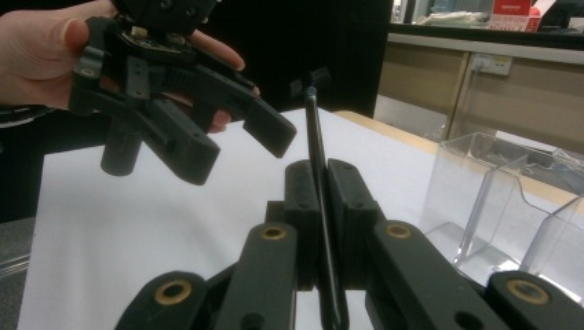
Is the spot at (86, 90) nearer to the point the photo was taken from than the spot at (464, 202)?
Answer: yes
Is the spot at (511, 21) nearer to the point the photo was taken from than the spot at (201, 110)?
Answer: no
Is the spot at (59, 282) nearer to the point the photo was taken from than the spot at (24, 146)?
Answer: yes
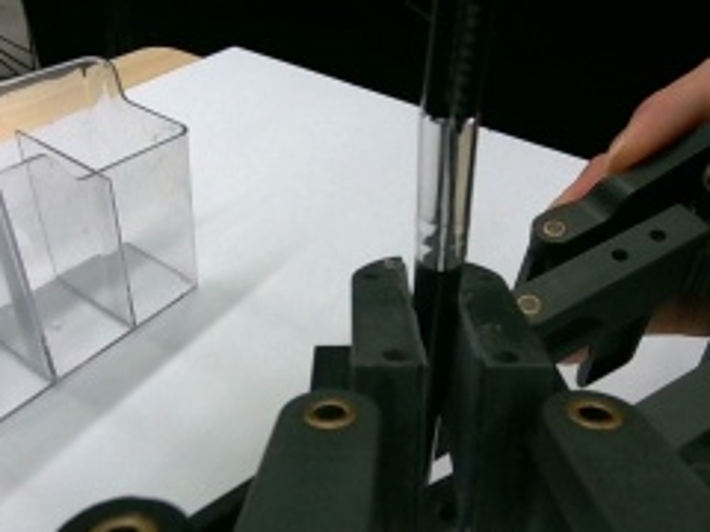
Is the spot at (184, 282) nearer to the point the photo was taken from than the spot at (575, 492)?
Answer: no
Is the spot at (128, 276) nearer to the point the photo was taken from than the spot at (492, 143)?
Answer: yes
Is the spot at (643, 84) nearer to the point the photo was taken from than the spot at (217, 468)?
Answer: no
